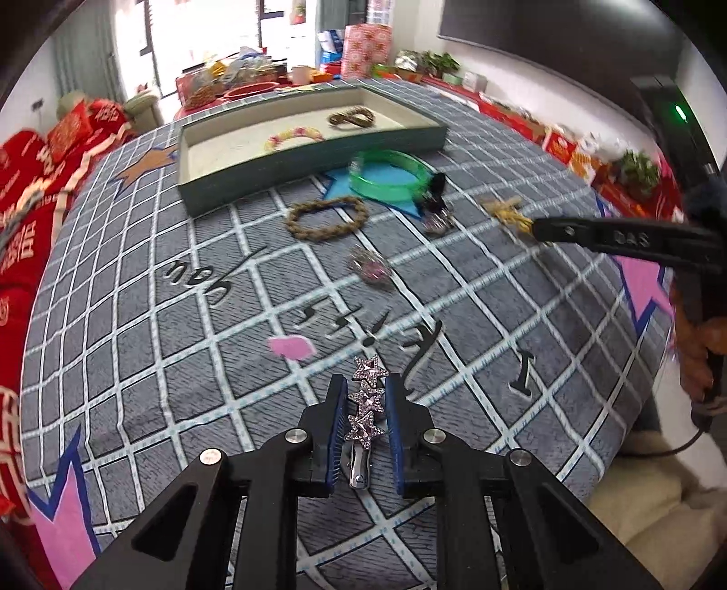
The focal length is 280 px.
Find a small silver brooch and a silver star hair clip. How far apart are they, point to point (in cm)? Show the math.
Small silver brooch: at (370, 268), depth ≈ 16.7 cm
Silver star hair clip: at (364, 411), depth ≈ 11.9 cm
Gap across the image ≈ 7.0 cm
Depth gap = 16.7 - 11.9 = 4.8 cm
Total distance = √(gap across the image² + depth gap²) = √(7.0² + 4.8²) = 8.5 cm
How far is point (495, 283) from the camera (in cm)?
17.9
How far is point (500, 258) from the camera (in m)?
0.193
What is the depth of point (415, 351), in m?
0.148
